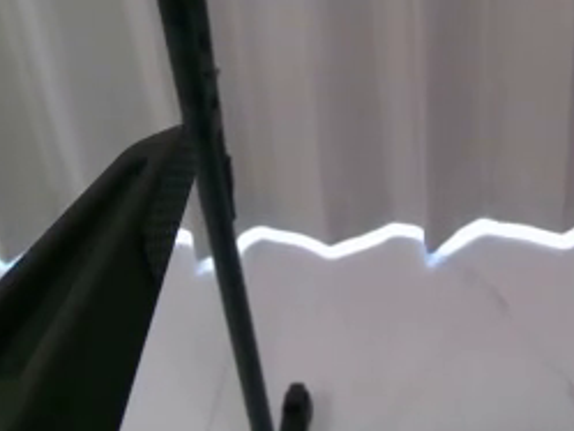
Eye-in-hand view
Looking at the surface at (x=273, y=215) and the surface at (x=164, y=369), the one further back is the surface at (x=273, y=215).
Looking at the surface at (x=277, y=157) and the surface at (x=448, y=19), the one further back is the surface at (x=277, y=157).
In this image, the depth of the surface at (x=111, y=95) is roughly 1.30 m.
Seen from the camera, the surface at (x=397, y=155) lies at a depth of 1.30 m.
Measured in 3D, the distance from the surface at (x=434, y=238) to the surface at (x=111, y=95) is 0.60 m.
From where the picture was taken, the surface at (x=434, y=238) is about 1.33 m away.
